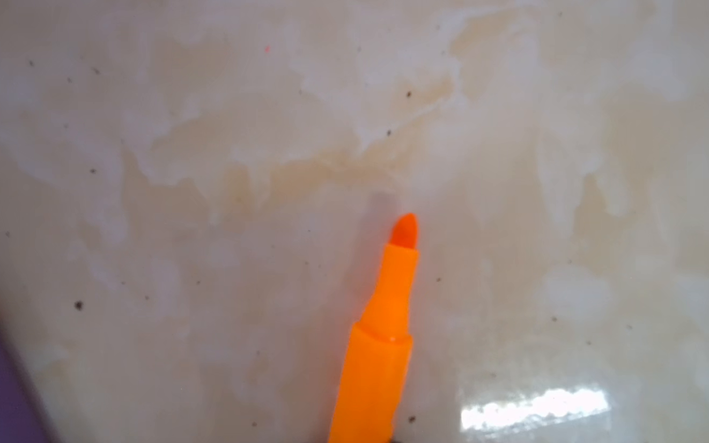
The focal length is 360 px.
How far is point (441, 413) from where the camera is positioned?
89 millimetres

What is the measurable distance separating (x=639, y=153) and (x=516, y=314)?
0.044m

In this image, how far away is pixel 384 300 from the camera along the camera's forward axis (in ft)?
0.263

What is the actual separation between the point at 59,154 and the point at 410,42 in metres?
0.086

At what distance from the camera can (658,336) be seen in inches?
3.45

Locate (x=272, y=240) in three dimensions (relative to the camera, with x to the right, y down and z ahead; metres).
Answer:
(-0.020, 0.005, 0.088)

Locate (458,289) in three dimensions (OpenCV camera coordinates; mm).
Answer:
(25, 16, 88)

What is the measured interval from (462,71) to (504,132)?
0.053 feet

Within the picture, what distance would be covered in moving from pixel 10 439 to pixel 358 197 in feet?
0.341

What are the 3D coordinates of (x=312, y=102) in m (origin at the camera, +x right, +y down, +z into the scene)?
(-0.010, -0.025, 0.086)

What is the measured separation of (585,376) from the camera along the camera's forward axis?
88 millimetres

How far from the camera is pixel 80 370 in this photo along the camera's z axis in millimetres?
90

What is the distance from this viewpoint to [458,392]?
8.9 centimetres

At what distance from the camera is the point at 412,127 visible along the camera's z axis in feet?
0.282

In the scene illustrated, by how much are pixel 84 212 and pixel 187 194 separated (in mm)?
26

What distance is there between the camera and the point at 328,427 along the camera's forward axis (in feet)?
0.294

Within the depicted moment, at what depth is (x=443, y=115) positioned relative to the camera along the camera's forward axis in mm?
86
